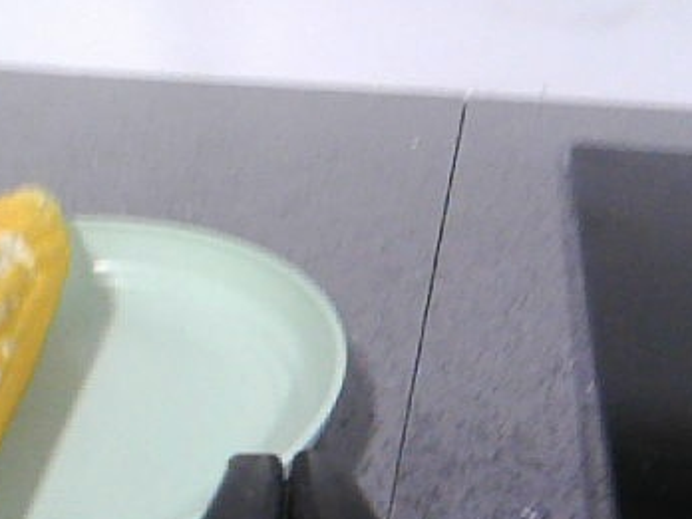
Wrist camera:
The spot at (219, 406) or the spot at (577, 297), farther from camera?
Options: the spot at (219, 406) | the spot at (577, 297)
the spot at (577, 297)
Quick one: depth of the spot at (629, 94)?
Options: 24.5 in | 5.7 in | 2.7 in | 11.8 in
24.5 in
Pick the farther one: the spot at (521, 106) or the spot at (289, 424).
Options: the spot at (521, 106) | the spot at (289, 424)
the spot at (521, 106)
